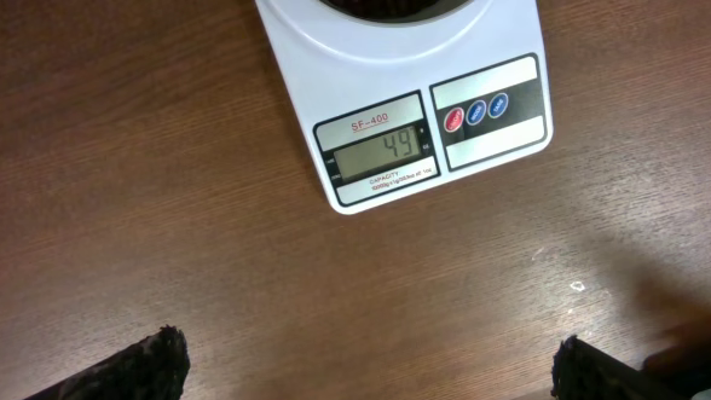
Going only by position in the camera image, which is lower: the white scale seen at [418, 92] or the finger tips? the finger tips
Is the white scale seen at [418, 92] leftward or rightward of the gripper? right
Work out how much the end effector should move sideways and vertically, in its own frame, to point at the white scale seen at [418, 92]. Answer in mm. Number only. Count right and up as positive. [25, 37]
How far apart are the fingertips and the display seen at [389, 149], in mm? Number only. 167
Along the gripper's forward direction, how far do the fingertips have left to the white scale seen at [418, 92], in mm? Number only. 172
